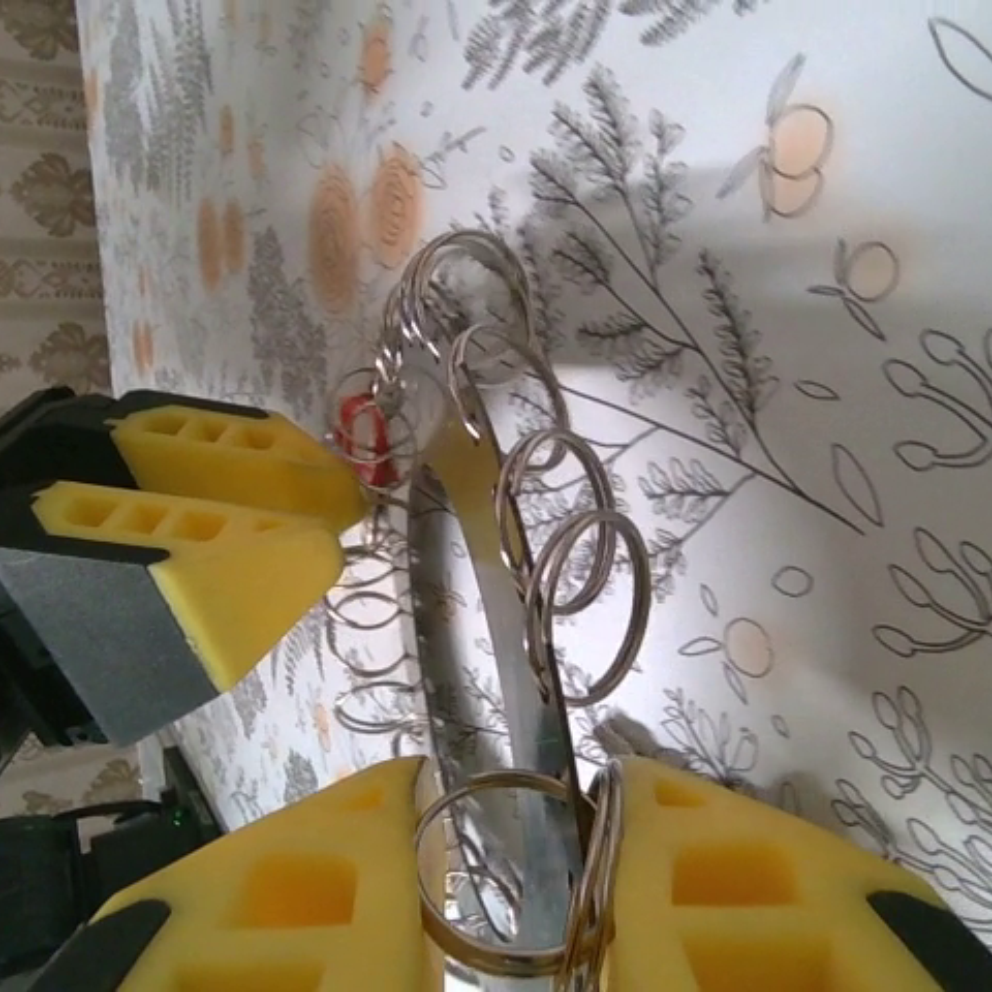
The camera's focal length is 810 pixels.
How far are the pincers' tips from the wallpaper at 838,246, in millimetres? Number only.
78

